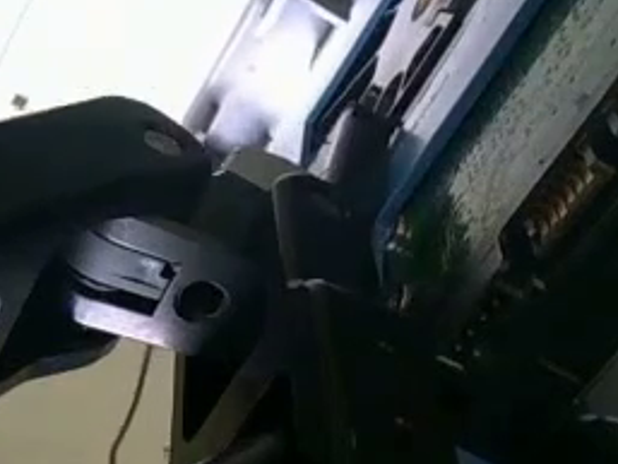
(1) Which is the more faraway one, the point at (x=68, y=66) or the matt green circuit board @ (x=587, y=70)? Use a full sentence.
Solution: Between the matt green circuit board @ (x=587, y=70) and the point at (x=68, y=66), the one that lies farther from the camera is the point at (x=68, y=66).
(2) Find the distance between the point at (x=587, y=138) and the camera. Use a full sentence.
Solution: The range from the camera to the point at (x=587, y=138) is 0.100 metres.
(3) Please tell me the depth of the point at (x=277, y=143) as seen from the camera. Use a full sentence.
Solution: Judging by eye, the point at (x=277, y=143) is 0.547 metres from the camera.
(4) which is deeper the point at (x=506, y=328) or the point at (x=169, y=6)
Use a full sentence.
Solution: Between the point at (x=506, y=328) and the point at (x=169, y=6), the greater distance from the camera belongs to the point at (x=169, y=6).
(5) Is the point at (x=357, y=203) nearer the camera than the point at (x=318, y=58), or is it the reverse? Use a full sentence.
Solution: Weighing the point at (x=357, y=203) against the point at (x=318, y=58) for camera distance, the nearer is the point at (x=357, y=203).
